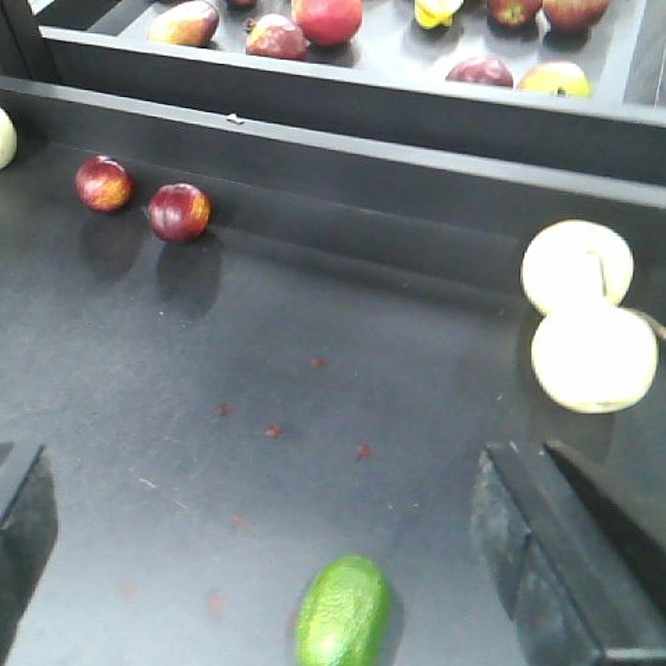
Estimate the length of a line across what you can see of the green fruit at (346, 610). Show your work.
Actual span ≈ 5.5 cm
Endpoints: (300, 610), (389, 610)
Span in the image = 389 − 300 = 89 px
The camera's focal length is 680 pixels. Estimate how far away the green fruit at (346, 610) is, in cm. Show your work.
Distance = focal length × actual span ÷ span in the image = 680 × 5.5 ÷ 89 = 42.0 cm
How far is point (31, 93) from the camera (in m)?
0.839
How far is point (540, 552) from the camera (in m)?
0.088
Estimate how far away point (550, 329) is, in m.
0.526
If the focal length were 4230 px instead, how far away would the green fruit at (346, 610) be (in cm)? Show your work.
Distance = focal length × actual span ÷ span in the image = 4230 × 5.5 ÷ 89 = 261.4 cm
